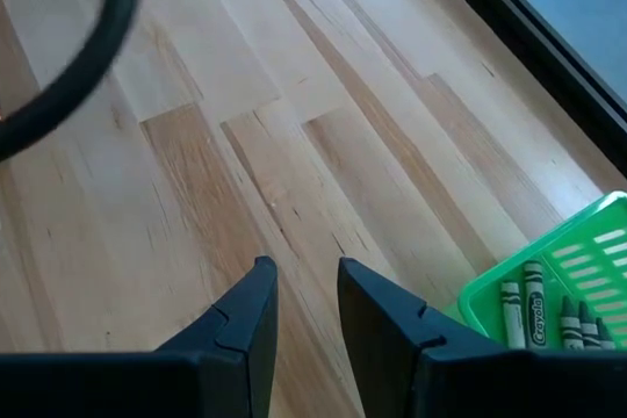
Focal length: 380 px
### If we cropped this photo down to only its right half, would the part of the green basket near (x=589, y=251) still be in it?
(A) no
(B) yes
(B)

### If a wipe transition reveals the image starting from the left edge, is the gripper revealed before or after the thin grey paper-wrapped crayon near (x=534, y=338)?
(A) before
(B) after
(A)

